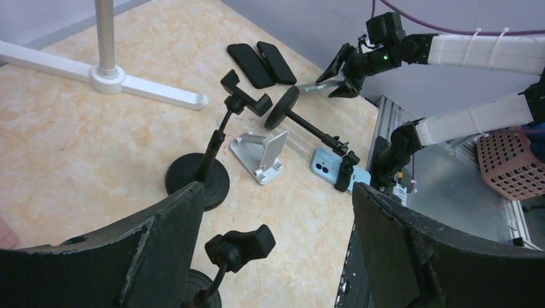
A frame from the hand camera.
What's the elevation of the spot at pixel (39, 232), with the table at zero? It's 0.0 centimeters up.
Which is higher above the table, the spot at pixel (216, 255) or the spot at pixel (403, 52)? The spot at pixel (403, 52) is higher.
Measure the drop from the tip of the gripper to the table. The drop is 34.0 centimeters.
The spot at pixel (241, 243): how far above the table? It's 20.4 centimeters up.
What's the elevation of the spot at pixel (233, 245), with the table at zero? It's 19.8 centimeters up.
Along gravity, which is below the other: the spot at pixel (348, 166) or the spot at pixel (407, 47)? The spot at pixel (348, 166) is lower.
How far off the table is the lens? The camera is at 46.2 centimeters.
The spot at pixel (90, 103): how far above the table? Its height is 0.0 centimeters.
